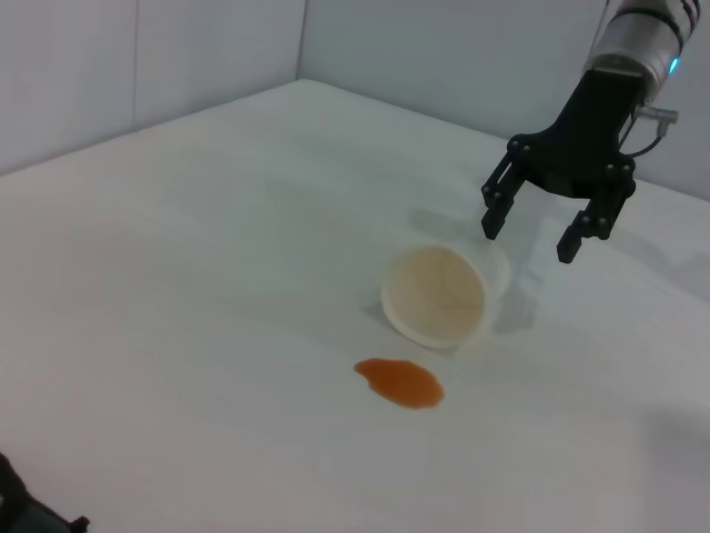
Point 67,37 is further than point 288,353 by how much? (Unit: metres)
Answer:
Around 0.140 m.
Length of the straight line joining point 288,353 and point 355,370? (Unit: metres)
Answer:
Around 0.041 m.
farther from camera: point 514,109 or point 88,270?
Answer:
Point 514,109.
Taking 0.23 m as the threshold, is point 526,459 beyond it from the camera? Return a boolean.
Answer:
True
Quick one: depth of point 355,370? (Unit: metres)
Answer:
Around 0.404 m.
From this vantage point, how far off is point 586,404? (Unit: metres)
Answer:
Around 0.423 m.
